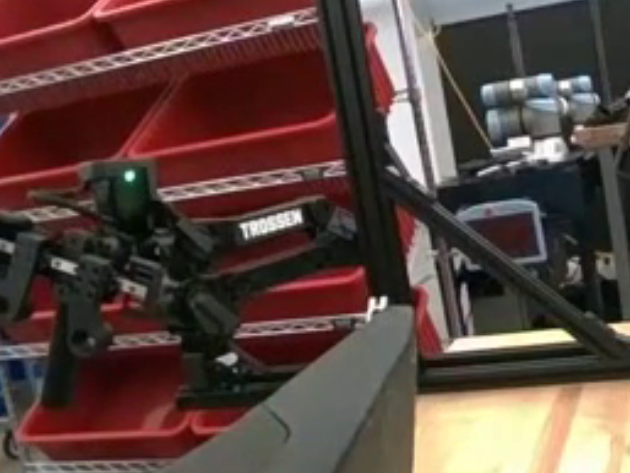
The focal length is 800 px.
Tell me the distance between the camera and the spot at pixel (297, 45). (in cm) 182 cm
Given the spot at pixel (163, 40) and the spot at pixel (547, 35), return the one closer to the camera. the spot at pixel (163, 40)
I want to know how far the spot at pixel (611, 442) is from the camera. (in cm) 61 cm
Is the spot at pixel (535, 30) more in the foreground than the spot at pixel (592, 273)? no
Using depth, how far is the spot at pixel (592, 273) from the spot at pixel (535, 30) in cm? 225 cm
